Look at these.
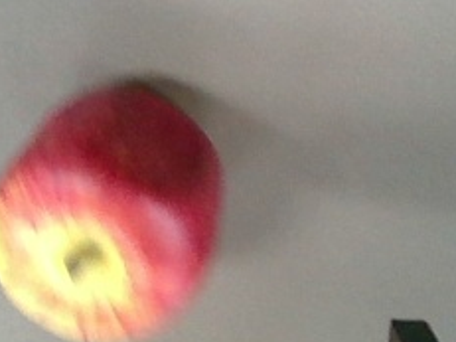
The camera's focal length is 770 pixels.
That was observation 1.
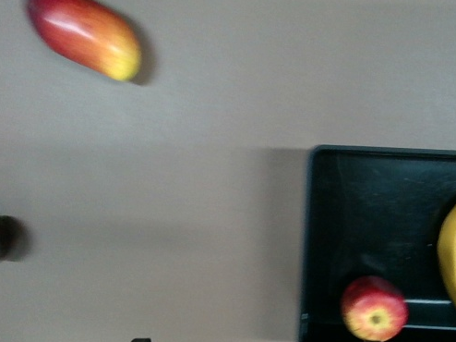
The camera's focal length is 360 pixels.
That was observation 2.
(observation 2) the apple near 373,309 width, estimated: 0.07 m
